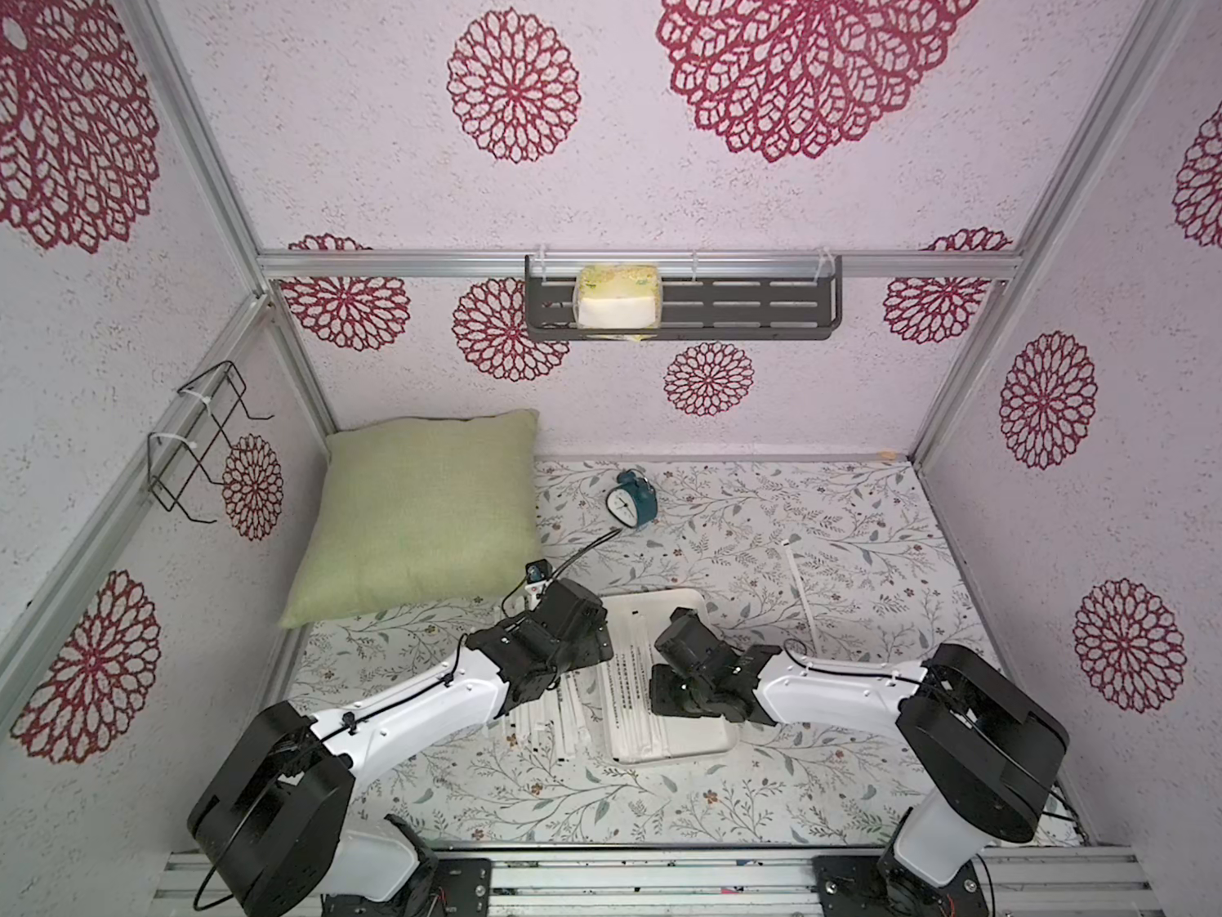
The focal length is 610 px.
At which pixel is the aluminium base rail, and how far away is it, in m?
(1028, 889), 0.771 m
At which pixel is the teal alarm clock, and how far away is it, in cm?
(633, 498), 108.3 cm
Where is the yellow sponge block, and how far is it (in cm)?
(615, 297), 92.3 cm
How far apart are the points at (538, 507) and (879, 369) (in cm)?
69.2
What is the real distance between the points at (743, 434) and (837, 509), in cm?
24.1
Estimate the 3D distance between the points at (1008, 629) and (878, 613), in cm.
22.2
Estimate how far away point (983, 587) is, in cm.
109.8
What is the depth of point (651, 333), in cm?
93.6
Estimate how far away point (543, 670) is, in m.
0.631
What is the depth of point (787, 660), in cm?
63.6
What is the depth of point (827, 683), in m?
0.572
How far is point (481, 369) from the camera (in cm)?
112.0
